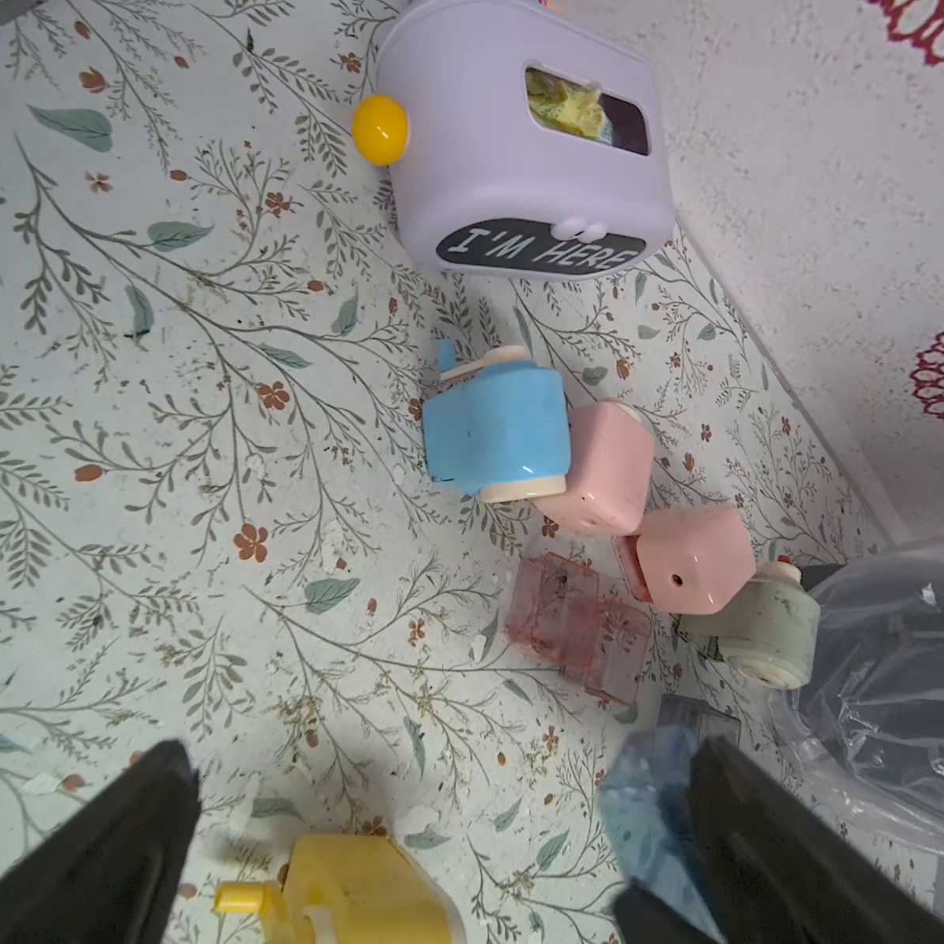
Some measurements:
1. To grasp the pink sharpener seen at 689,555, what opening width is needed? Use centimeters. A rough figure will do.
9
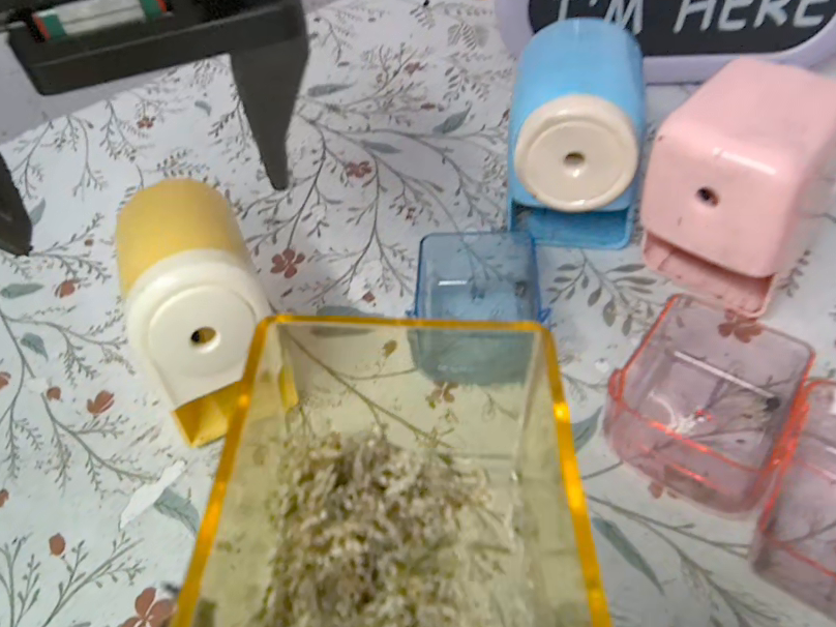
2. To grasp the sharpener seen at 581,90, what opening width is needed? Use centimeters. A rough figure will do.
5
